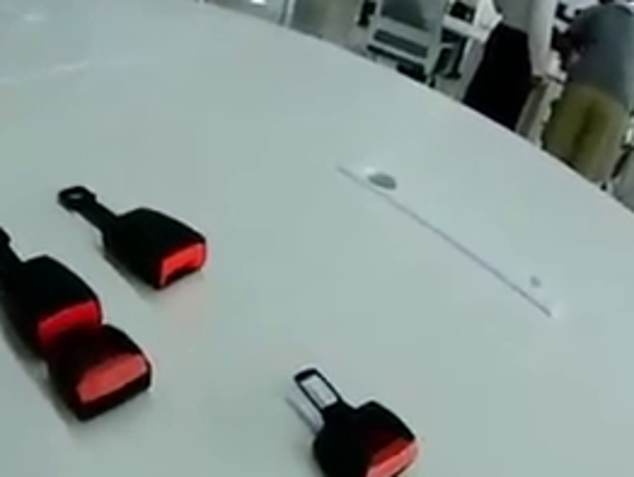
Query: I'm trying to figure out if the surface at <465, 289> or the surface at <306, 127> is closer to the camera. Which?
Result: surface at <465, 289>
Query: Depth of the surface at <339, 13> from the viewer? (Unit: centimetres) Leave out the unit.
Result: 521.9
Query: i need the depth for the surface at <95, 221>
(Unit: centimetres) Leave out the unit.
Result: 39.8
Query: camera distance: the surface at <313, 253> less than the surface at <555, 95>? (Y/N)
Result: Y.
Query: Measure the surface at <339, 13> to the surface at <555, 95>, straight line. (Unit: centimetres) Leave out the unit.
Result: 313.6
